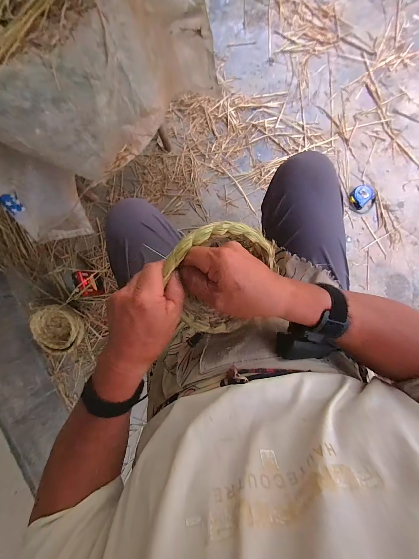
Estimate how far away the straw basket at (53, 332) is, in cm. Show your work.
Edges: (30, 329), (84, 329)
True size ≈ 20.5 cm
Apparent size = 84 - 30 = 54 px
Focal length ≈ 240 px
Distance from the camera = focal length · true size / apparent size = 240 · 20.5 / 54 = 91.1 cm
